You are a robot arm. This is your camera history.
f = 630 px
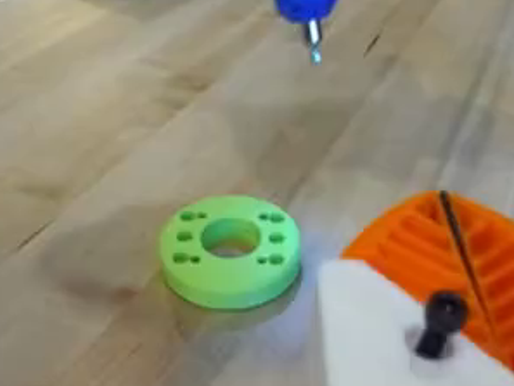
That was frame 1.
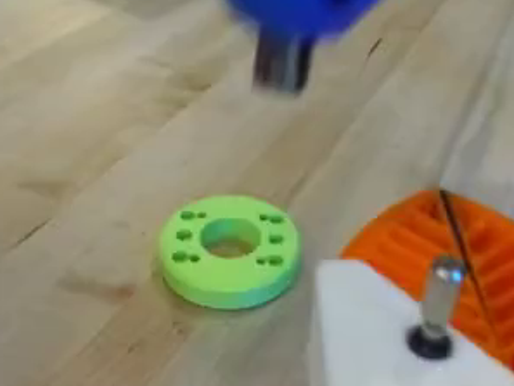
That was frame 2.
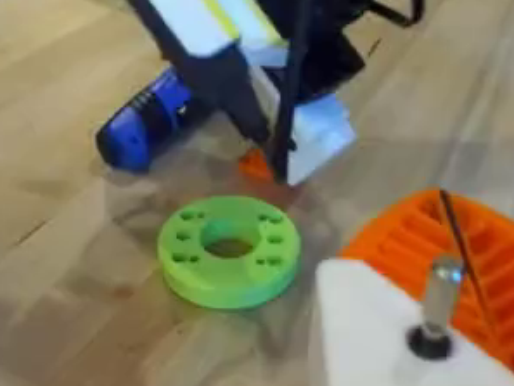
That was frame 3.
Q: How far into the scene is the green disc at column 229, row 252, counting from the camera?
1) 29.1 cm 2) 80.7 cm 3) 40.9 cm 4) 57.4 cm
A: 3
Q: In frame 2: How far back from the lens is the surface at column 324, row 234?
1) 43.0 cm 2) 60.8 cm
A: 1
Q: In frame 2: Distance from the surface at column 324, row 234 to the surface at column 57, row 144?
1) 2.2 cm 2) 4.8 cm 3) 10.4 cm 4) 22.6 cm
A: 4
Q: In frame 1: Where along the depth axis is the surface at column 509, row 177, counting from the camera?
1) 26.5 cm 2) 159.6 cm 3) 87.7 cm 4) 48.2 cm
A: 4
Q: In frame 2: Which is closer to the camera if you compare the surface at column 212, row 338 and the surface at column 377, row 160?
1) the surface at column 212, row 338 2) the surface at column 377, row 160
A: 1
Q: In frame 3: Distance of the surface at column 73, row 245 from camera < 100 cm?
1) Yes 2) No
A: 1
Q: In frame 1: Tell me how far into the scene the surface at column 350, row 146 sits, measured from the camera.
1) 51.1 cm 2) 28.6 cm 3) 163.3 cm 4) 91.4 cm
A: 1
